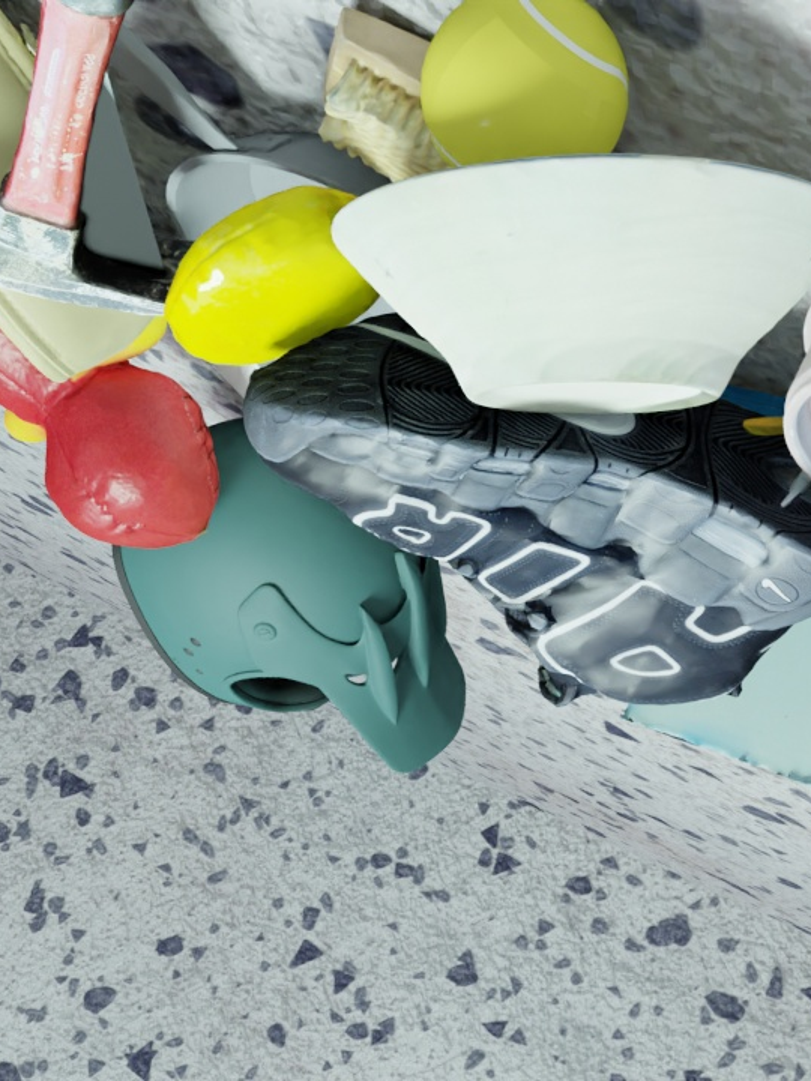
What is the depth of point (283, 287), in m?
0.51
